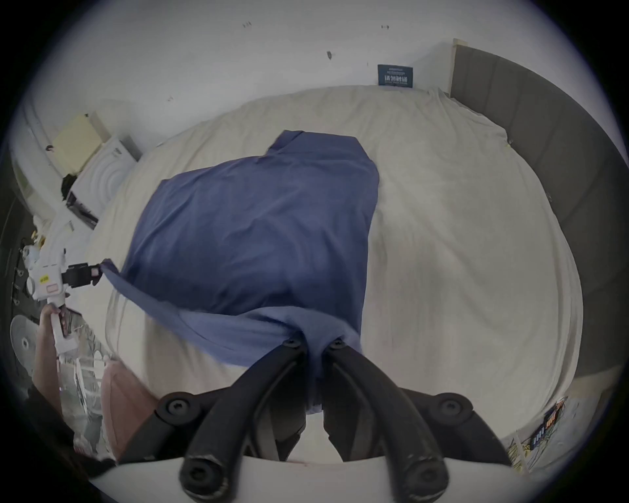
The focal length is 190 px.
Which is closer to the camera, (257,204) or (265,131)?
(257,204)

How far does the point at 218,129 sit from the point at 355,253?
30.16 inches

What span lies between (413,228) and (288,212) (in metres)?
0.192

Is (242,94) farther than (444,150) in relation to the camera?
Yes

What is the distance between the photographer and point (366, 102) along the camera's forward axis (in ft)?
1.606

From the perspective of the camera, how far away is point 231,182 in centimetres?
36.4

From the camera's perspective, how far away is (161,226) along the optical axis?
35.8 cm

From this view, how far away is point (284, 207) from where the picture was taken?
29.4cm

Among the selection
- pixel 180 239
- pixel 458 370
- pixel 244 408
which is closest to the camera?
pixel 244 408

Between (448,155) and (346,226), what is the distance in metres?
0.298

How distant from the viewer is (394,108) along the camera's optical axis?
0.435 meters

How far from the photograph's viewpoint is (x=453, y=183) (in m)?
0.263

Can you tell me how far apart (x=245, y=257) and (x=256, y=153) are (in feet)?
0.995

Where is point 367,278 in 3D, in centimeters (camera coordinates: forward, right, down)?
(23.3, 6.8, 3.4)

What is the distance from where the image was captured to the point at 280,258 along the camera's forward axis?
0.816ft

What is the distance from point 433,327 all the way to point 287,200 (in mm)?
287

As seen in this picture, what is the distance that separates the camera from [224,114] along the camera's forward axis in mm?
722

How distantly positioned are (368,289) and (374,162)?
24.4cm

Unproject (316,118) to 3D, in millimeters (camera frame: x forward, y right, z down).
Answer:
(462, 7, -395)

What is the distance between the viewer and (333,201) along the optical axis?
0.931 feet

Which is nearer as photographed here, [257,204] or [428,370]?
[428,370]

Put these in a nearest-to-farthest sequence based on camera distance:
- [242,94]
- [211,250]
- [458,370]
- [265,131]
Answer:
[458,370] < [211,250] < [265,131] < [242,94]

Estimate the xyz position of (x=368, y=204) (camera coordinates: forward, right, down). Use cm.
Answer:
(27.3, 8.4, -7.3)
